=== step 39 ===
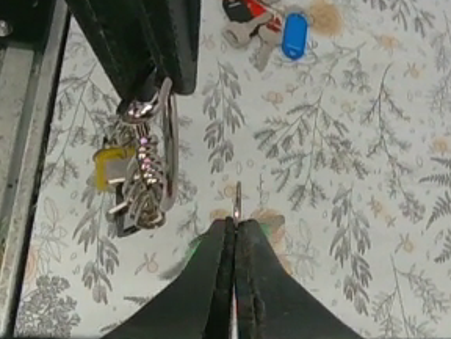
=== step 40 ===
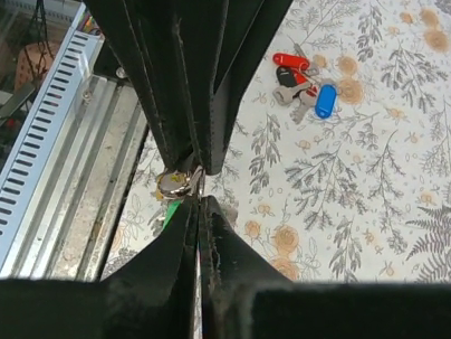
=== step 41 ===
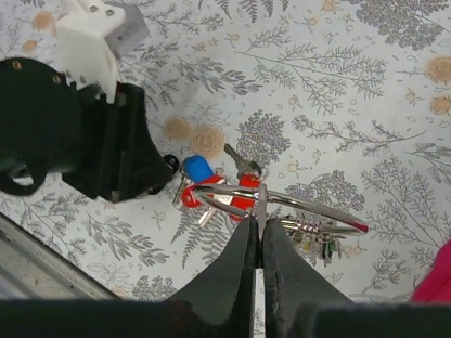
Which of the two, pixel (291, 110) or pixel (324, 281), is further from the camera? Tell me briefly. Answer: Pixel (291, 110) is further.
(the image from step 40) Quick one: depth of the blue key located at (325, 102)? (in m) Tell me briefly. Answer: 0.555 m.
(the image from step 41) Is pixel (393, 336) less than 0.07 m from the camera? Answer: Yep.
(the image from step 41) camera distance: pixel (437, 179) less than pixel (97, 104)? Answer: Nope.
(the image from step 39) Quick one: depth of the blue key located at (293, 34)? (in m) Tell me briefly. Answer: It's 0.564 m away.
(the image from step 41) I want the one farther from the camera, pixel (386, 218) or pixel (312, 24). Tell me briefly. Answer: Pixel (312, 24) is farther.
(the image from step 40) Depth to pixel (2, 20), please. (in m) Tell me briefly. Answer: Roughly 0.511 m.
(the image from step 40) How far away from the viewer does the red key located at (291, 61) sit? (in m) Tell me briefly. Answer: 0.567 m or so.
